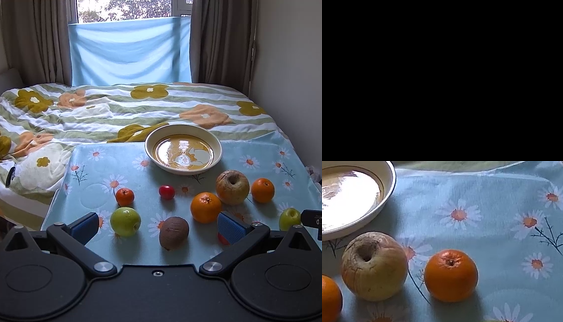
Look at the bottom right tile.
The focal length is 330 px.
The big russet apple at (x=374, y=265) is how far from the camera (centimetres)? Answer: It's roughly 32.0cm from the lens.
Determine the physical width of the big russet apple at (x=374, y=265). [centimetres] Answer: My estimate is 7.0cm.
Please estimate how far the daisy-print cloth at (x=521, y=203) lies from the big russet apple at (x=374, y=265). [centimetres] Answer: Approximately 25.1cm.
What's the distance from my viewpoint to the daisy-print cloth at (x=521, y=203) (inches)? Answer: I'd estimate 18.2in.
